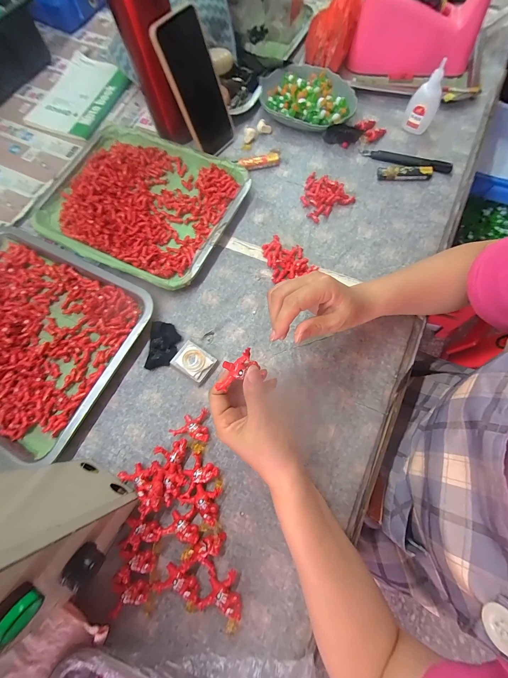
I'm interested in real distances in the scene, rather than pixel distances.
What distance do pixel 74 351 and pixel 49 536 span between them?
0.782 ft

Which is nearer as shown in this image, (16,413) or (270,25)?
(16,413)

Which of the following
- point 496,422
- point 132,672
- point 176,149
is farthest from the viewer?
point 176,149

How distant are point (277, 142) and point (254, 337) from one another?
0.356 m

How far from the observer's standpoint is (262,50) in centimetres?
55.0

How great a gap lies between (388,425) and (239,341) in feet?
0.705

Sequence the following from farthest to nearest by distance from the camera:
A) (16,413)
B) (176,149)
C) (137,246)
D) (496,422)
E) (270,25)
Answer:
(270,25)
(176,149)
(137,246)
(16,413)
(496,422)

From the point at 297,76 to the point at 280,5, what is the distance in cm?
16.6

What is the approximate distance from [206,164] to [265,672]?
25.24 inches

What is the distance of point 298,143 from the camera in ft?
1.539

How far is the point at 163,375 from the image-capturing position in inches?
14.36

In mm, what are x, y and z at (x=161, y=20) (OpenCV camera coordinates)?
(-115, -394, 338)

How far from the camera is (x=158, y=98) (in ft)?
1.407

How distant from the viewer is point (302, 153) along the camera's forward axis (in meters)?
0.464

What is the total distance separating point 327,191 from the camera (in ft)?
1.412

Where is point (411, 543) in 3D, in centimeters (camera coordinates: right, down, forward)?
(19.5, 25.3, 33.9)

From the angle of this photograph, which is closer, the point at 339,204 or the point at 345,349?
the point at 345,349

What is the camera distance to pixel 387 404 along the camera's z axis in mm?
338

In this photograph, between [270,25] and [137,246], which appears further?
[270,25]

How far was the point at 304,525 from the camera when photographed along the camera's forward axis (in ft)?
0.801

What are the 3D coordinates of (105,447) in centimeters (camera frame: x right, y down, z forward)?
(-18.5, 13.5, 34.1)

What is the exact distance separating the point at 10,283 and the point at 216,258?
1.007 feet

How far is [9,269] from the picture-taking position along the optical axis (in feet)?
1.340
